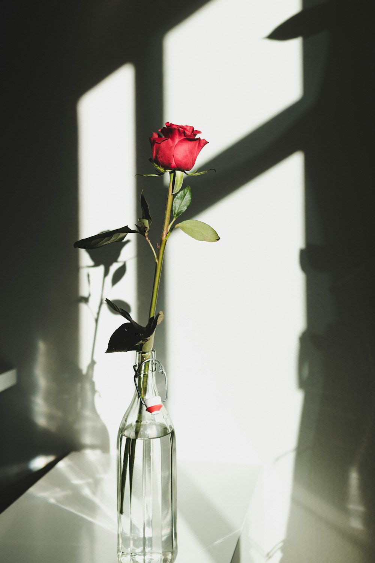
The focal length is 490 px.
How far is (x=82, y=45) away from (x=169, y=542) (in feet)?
3.62

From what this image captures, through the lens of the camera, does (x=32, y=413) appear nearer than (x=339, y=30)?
No

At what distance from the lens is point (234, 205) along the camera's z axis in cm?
113

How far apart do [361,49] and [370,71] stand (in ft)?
0.16

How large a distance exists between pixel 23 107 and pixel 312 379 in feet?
3.17

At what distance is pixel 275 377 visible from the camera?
3.69 feet

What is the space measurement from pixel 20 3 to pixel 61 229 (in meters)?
0.57

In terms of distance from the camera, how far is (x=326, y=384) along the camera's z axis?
43.1 inches

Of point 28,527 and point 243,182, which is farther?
point 243,182

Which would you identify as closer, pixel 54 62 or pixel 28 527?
pixel 28 527

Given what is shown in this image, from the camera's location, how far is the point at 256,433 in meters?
1.14

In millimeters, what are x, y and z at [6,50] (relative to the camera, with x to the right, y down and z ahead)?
(-455, -581, 1234)

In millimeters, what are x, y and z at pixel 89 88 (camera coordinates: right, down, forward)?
(-241, -473, 1201)

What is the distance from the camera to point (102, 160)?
1.20m

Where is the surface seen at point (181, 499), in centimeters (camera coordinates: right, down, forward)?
(-1, 45, 101)

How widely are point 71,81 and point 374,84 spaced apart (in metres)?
0.71

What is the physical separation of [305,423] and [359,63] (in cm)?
79

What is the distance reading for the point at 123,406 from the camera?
121 cm

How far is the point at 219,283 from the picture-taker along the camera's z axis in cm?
115

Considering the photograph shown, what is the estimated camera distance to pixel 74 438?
125 cm

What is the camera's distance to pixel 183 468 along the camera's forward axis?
3.74 ft
